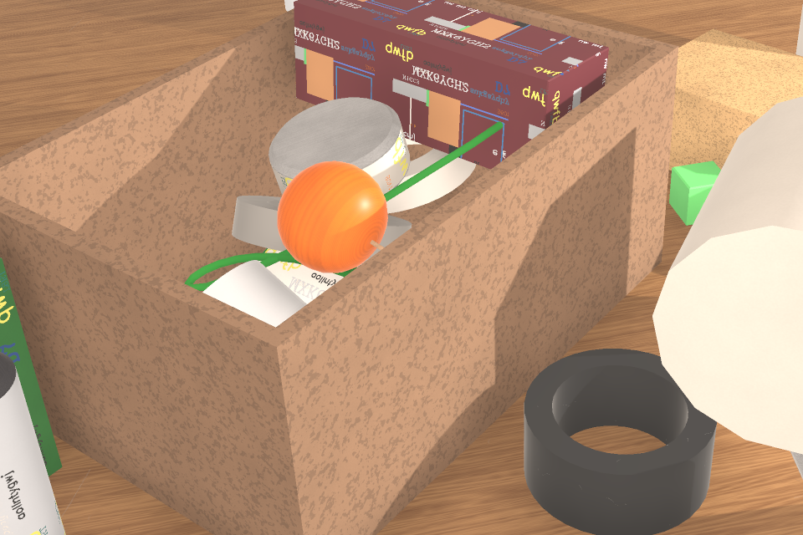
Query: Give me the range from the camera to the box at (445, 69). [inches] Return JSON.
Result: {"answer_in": 30.7}
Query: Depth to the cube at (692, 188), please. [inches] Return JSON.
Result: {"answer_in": 36.0}
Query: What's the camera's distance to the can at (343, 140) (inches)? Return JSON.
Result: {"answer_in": 29.9}
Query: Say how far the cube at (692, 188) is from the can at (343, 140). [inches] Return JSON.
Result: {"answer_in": 11.7}
